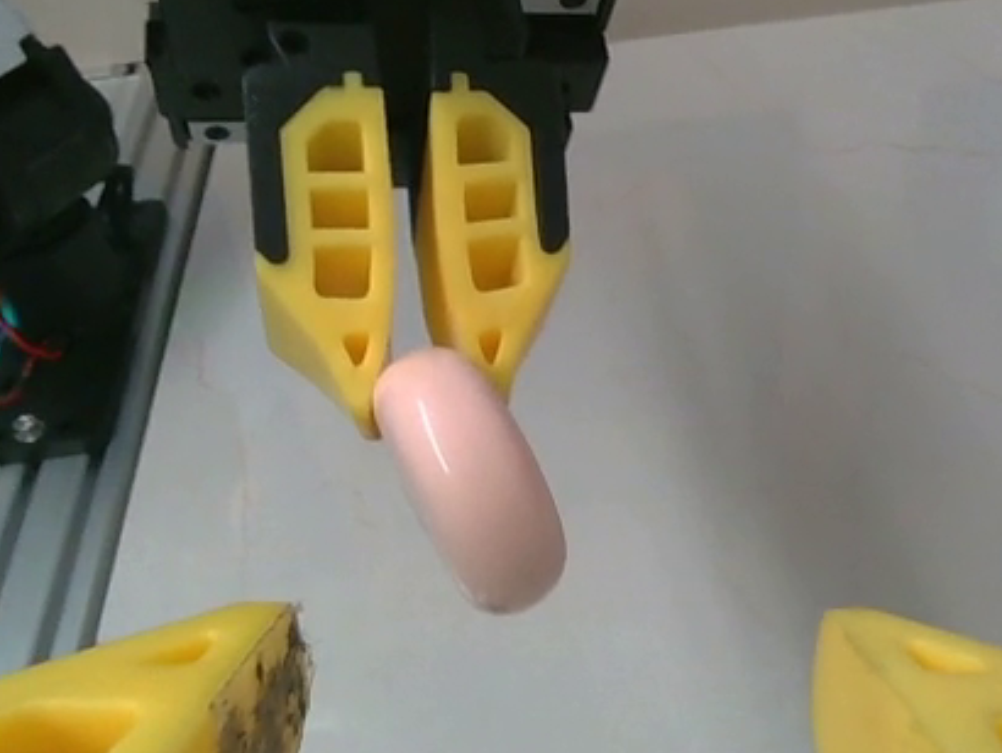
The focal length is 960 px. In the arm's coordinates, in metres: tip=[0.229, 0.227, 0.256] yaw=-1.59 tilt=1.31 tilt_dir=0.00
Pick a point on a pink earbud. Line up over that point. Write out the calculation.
Pink earbud: pixel (477, 485)
Spot straight below the gripper: below the picture
Gap right in the picture ≈ -0.015 m
Gap up in the picture ≈ 0.049 m
Picture right, in the arm's axes = (cos(yaw), sin(yaw)) = (cos(-1.59), sin(-1.59)) = (-0.019, -1.000)
Picture up, in the arm's axes = (-sin(yaw), cos(yaw)) = (1.000, -0.019)
Move = gap right * picture right + gap up * picture up = -0.015 * (-0.019, -1.000) + 0.049 * (1.000, -0.019) = (0.049, 0.014) m
Target = tip + move = (0.229, 0.227) + (0.049, 0.014) = (0.278, 0.241) m
Length of the move = sqrt(0.049^2 + 0.014^2) = 0.051 m
Lined up before the move (within 0.02 m)? 0.051 >= 0.02, so no
